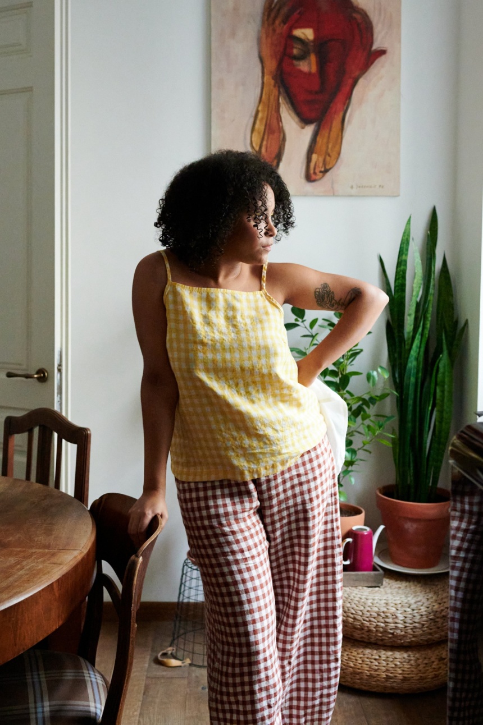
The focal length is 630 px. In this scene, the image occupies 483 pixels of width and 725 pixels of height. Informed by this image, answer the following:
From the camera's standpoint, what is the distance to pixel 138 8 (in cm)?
249

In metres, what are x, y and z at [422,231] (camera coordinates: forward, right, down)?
(2.56, 0.74, -0.54)

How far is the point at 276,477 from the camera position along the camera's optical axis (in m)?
1.50

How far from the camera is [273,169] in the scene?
5.32ft

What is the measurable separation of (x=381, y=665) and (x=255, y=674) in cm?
88

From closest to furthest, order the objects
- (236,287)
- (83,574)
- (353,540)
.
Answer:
(83,574)
(236,287)
(353,540)

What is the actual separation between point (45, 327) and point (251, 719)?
1.58 meters

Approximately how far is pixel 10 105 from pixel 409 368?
1.83 m

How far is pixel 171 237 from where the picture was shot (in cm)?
156

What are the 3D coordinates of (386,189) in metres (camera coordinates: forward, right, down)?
(2.54, 0.58, -0.70)

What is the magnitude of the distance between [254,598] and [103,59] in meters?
2.13

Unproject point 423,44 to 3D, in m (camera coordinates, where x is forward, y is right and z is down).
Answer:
(2.51, 0.73, -1.27)

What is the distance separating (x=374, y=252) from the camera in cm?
257

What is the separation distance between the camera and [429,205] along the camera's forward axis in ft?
8.38

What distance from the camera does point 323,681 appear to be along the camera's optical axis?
1.66m

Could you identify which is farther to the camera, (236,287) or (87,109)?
(87,109)

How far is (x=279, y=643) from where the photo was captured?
1.56m

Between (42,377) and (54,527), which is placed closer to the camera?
(54,527)

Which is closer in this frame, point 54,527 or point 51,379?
point 54,527

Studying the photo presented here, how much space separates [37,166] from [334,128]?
1.17 meters

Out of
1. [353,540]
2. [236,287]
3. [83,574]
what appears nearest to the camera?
[83,574]

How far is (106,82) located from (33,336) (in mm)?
1056

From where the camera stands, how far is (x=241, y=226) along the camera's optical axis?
149cm
